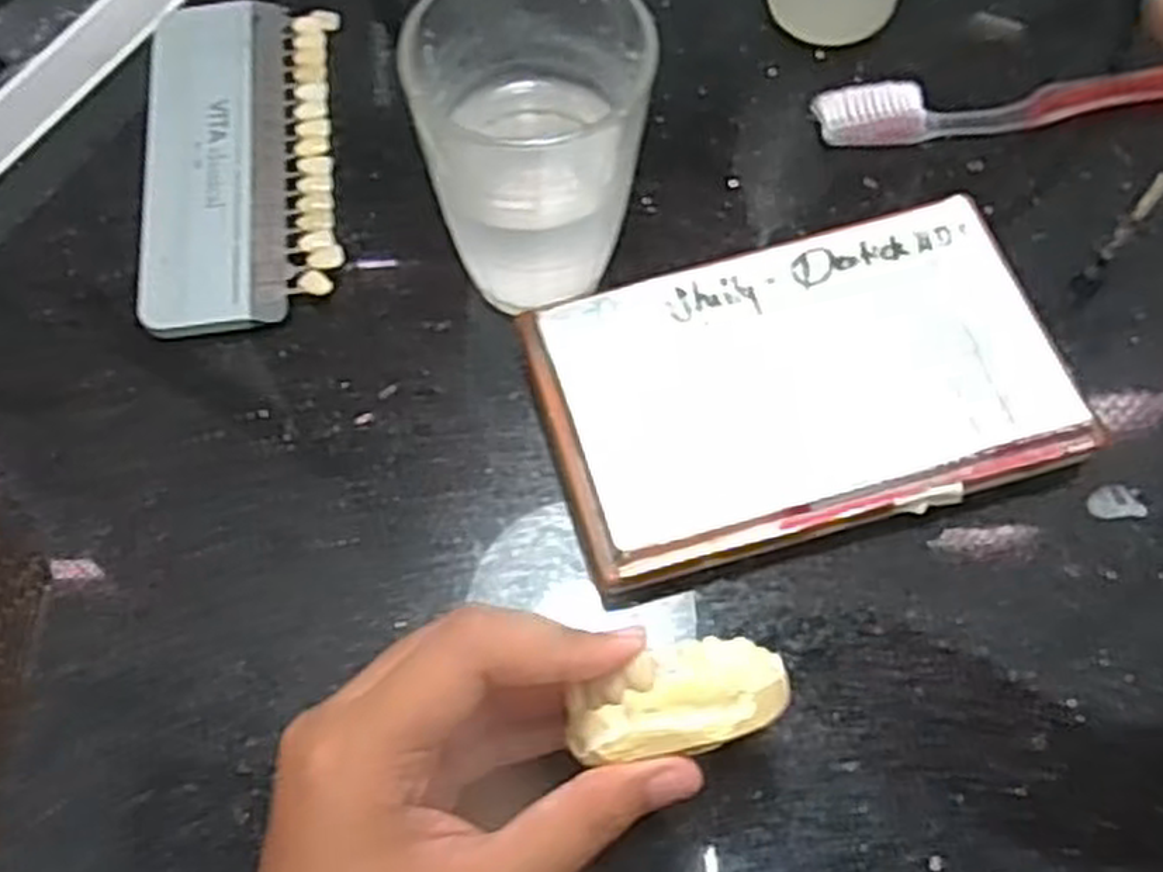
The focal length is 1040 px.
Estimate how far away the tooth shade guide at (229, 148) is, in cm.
37.9
